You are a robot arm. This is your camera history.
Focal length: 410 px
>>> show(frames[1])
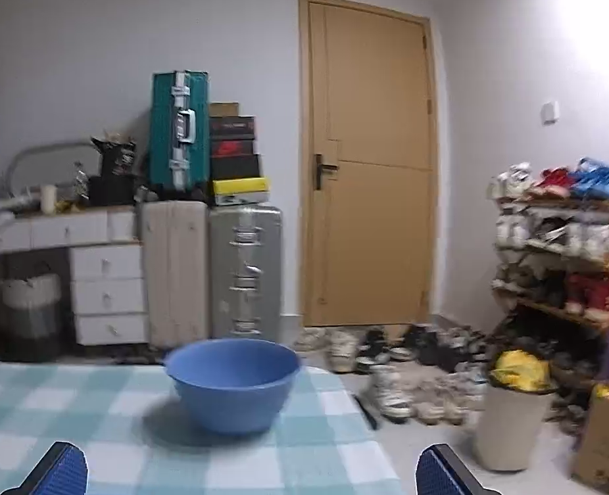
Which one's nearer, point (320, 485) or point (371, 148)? The closer one is point (320, 485).
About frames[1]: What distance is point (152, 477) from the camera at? It's roughly 33 cm from the lens.
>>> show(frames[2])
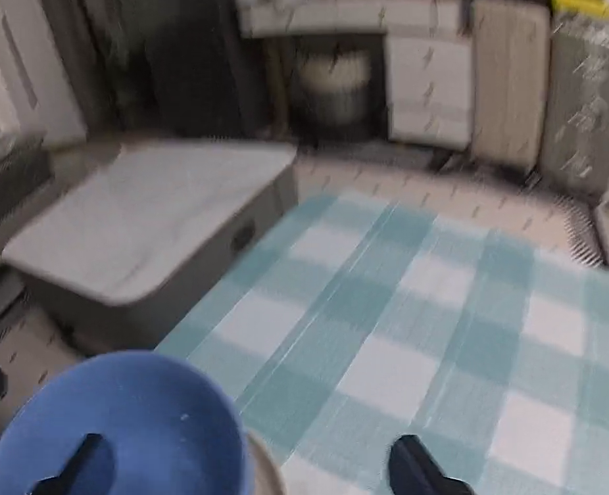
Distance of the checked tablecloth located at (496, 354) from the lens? It's 36 cm away.
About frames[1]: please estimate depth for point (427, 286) It's roughly 263 cm from the lens.
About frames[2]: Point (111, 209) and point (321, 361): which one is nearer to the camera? Point (321, 361) is closer.
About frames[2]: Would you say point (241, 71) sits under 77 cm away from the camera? No.
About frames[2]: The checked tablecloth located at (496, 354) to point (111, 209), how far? About 84 cm apart.
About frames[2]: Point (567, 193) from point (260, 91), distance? Straight line: 152 cm.
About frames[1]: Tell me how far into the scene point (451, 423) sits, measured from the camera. 129 cm from the camera.
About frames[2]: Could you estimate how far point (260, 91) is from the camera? Depth: 199 cm.
